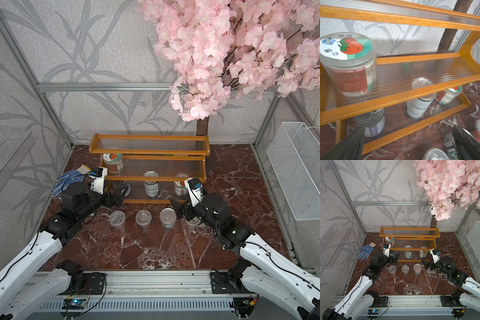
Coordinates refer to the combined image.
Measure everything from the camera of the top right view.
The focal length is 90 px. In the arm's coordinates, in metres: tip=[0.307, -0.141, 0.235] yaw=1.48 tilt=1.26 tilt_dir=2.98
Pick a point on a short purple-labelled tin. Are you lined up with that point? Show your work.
Short purple-labelled tin: pixel (372, 124)
Going straight down, the gripper lands at: (392, 157)
Offset right in the picture ≈ -0.057 m
Offset up in the picture ≈ 0.045 m
Picture right, in the arm's axes = (cos(yaw), sin(yaw)) = (cos(1.48), sin(1.48)) = (0.091, 0.996)
Picture up, in the arm's axes = (-sin(yaw), cos(yaw)) = (-0.996, 0.091)
Move = offset right × picture right + offset up × picture up = -0.057 × (0.091, 0.996) + 0.045 × (-0.996, 0.091) = (-0.050, -0.053) m
New position = tip + move = (0.307, -0.141) + (-0.050, -0.053) = (0.257, -0.194) m
Length of the move = √((-0.050)² + (-0.053)²) = 0.073 m
Lined up (within 0.02 m)? 0.073 ≥ 0.02, so no
